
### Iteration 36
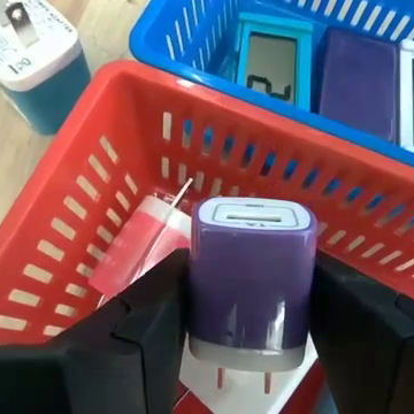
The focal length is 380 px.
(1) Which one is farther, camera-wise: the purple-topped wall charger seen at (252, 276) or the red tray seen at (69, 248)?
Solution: the red tray

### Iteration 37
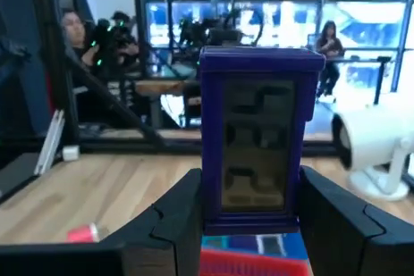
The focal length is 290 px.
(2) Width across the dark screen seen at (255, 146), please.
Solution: 0.8 inches
